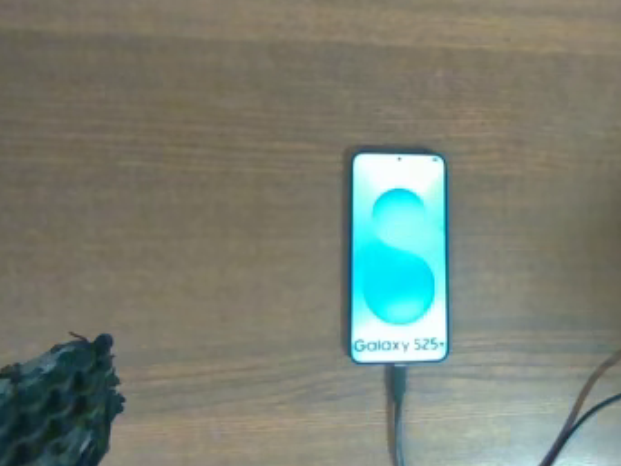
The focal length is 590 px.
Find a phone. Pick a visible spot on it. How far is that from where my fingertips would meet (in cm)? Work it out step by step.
Where the fingertips would meet: at (390, 379), depth: about 9.5 cm
Phone: at (401, 318), depth: about 43.9 cm
Ahead = object depth - fingertip depth = 43.9 - 9.5 = 34.4 cm
Right of the fingertips: about 0.5 cm
Down from the fingertips: about 7.6 cm
Total distance = sqrt(ahead^2 + right^2 + down^2) = sqrt(34.4^2 + 0.5^2 + 7.6^2) = 35.2 cm
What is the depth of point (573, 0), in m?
0.527
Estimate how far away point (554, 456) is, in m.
0.455
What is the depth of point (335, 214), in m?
0.453
